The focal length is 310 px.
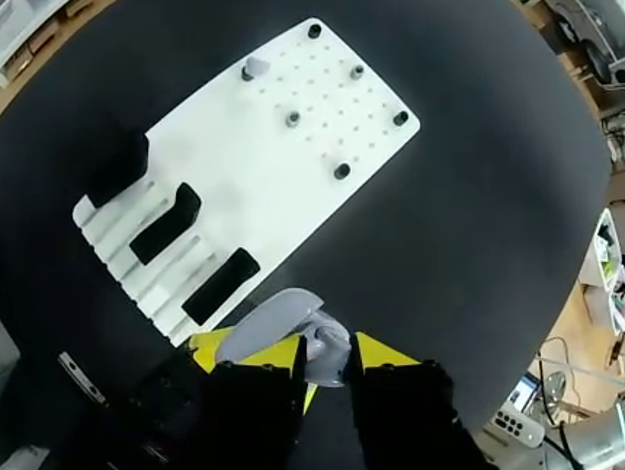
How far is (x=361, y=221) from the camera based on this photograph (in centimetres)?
26.0

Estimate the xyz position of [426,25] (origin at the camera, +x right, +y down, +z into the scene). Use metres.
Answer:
(0.130, -0.250, 0.285)

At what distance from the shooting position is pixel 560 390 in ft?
3.907

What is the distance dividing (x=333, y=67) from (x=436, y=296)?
23.7 centimetres

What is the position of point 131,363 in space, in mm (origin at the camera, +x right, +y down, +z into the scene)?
(-159, 111, 217)

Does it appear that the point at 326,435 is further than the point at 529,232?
No

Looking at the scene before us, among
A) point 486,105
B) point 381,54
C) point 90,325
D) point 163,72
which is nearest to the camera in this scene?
point 90,325

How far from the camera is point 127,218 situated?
217 millimetres

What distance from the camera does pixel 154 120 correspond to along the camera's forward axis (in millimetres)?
230

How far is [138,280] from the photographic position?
0.711 feet

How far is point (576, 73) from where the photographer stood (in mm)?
1170

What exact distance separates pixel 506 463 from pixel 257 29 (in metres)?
0.711

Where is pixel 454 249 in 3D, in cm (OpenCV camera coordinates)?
(13.7, 1.5, 27.7)

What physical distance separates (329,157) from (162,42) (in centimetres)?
20.5

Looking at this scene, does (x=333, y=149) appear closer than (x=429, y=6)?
Yes

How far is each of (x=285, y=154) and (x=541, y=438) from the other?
1.799 feet

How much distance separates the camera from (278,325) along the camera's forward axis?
101 millimetres

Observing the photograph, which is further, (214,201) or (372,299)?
(372,299)

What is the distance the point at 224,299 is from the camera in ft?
0.689

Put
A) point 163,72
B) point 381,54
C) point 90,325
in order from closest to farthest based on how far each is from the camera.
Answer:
point 90,325 < point 163,72 < point 381,54

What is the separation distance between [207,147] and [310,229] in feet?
0.353

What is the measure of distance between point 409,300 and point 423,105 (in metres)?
0.193

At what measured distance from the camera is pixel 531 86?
1.042 feet
